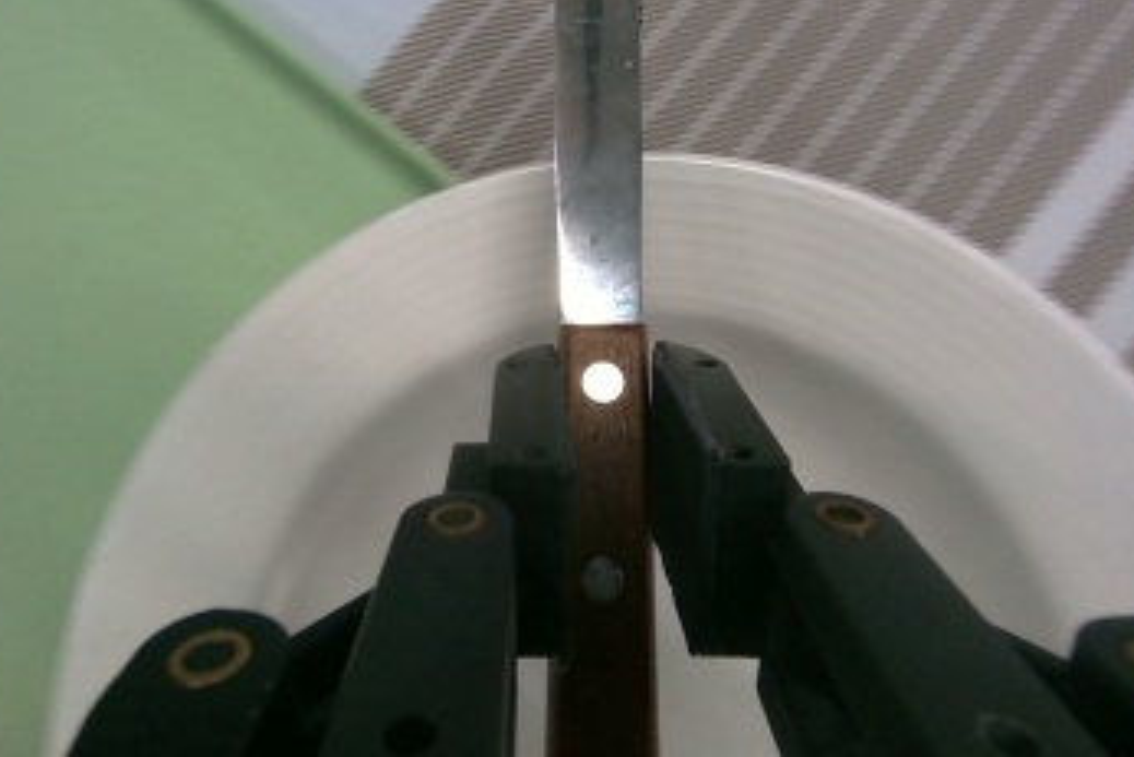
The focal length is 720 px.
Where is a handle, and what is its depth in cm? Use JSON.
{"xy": [601, 512], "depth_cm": 8.8}
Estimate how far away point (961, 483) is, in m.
0.132
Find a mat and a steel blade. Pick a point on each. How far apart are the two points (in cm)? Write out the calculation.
Mat: at (896, 103), depth ≈ 17.7 cm
Steel blade: at (598, 168), depth ≈ 9.6 cm
Gap in the image plane ≈ 9.0 cm
Depth gap = 17.7 - 9.6 = 8.1 cm
Distance = √(gap in the image plane² + depth gap²) = √(9.0² + 8.1²) = 12.1 cm
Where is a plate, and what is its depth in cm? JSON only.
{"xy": [929, 414], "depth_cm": 13.3}
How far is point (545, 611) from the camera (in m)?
0.074
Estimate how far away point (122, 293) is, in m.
0.186
